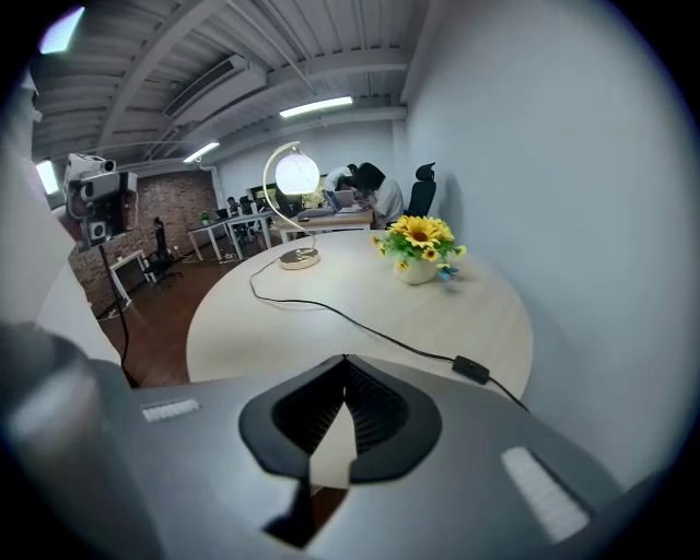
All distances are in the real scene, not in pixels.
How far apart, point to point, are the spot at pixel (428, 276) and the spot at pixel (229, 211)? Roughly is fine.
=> 4218 mm
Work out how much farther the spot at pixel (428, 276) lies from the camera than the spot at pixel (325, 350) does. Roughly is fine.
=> 144 mm
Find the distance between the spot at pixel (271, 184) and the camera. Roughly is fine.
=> 3831 mm
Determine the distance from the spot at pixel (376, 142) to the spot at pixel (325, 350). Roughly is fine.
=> 4217 mm
